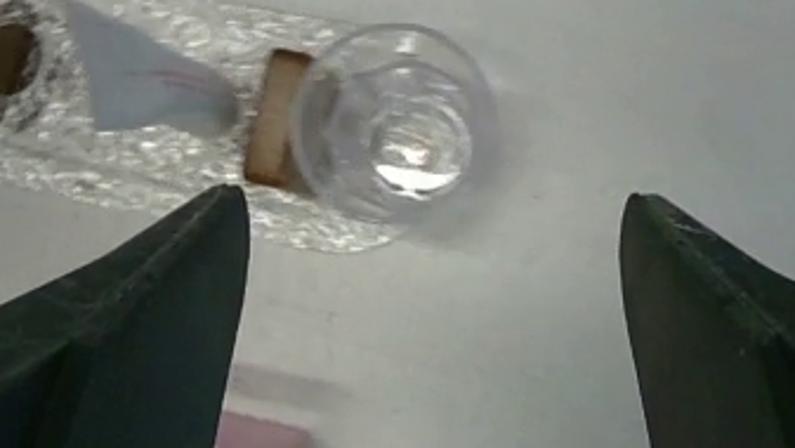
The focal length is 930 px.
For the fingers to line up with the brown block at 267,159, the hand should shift 7.4 cm left.
